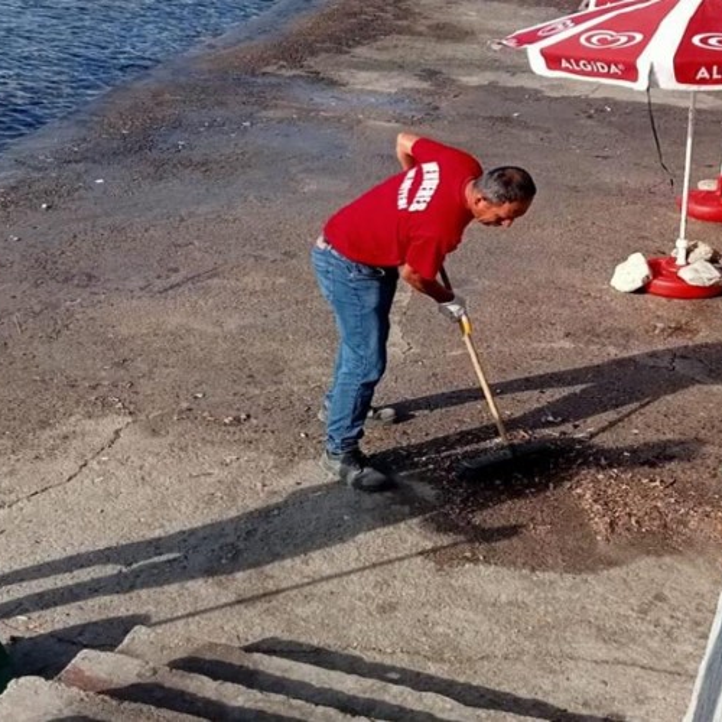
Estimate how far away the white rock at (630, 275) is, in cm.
920.7
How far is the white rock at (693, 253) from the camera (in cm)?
953.1
